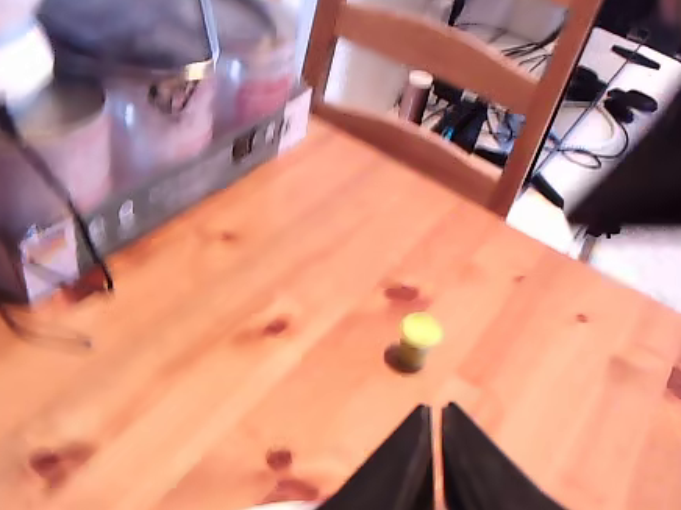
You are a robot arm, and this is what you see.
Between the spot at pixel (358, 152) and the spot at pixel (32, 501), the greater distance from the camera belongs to the spot at pixel (358, 152).
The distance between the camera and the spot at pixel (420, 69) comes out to 36.3 inches.
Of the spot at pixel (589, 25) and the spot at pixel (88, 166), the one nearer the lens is the spot at pixel (88, 166).
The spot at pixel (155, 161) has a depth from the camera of 21.0 inches.
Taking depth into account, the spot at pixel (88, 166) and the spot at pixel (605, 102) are 60.2 inches apart.
